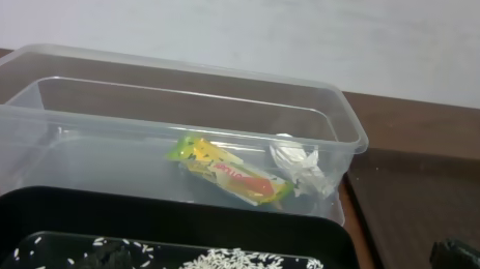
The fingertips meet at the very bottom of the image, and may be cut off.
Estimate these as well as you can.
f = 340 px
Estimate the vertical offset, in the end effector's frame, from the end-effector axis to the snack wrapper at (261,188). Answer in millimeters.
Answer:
95 mm down.
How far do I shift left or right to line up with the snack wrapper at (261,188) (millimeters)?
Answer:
15 mm to the left.
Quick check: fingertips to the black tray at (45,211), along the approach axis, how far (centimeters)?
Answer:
13.7 cm.
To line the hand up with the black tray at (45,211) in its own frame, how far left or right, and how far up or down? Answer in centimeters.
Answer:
18.2 cm to the left; 9.3 cm down.
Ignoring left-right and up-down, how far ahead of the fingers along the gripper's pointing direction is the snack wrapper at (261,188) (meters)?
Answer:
0.172 m.
